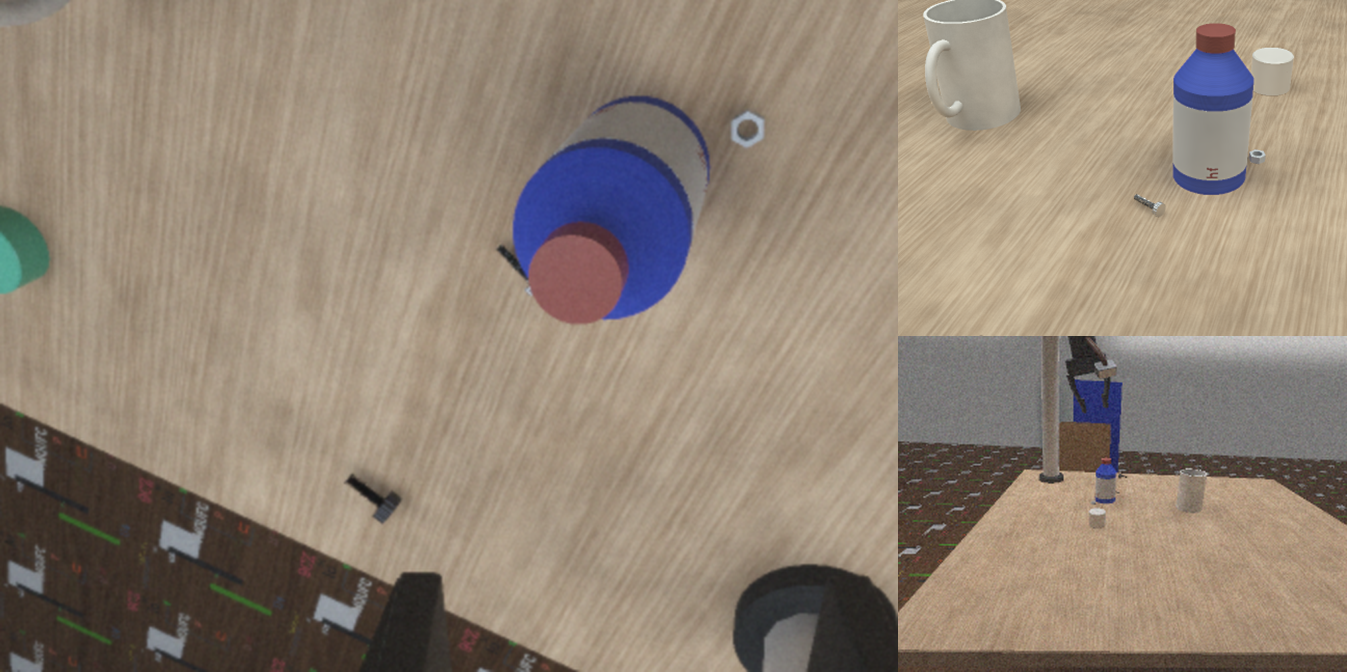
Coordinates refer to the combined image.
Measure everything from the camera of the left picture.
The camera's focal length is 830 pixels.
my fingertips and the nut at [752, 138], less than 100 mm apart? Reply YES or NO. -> NO
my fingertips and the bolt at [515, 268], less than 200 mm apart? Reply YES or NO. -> NO
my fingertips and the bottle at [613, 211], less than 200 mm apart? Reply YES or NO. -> YES
